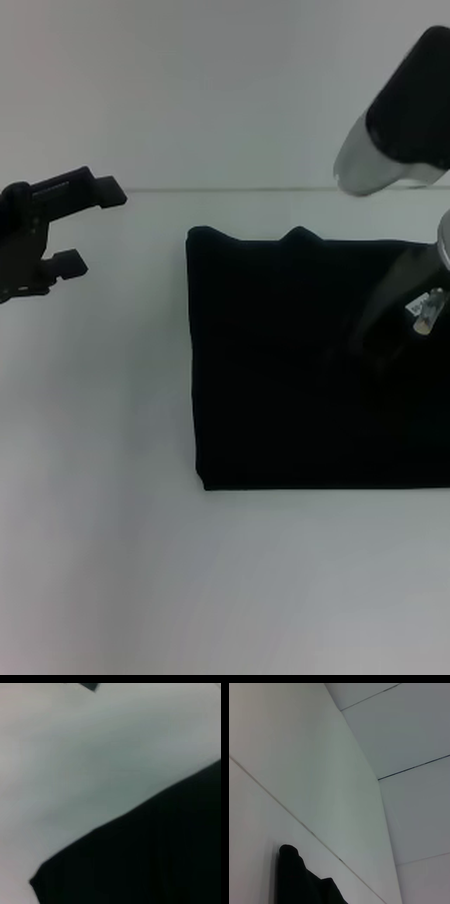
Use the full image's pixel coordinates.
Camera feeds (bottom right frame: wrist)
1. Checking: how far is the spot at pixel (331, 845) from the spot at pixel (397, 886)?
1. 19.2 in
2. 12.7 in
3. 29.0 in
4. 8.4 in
1.
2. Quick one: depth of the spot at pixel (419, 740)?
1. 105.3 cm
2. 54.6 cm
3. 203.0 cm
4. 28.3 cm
1.
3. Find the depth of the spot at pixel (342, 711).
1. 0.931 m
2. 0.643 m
1.
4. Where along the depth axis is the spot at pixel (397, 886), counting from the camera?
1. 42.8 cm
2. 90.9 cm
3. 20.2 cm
2.
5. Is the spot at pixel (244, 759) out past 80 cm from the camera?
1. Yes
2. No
2.
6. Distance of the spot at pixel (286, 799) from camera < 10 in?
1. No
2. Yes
1.
